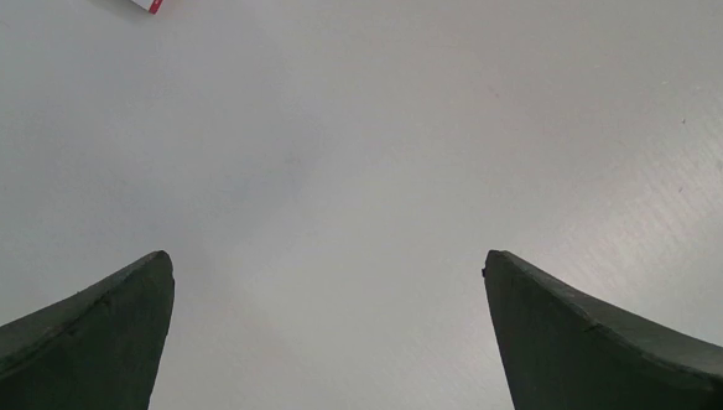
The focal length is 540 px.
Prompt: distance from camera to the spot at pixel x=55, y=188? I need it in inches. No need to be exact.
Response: Approx. 10 in

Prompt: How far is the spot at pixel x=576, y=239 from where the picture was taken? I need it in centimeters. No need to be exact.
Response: Approx. 26 cm

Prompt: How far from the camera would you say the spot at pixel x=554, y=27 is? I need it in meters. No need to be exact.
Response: Approx. 0.25 m

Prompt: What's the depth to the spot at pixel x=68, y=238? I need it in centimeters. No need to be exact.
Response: Approx. 26 cm

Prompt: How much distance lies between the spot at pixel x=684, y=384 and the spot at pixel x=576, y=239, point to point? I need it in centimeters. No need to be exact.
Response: Approx. 20 cm

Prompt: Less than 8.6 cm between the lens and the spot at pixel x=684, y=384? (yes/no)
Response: Yes

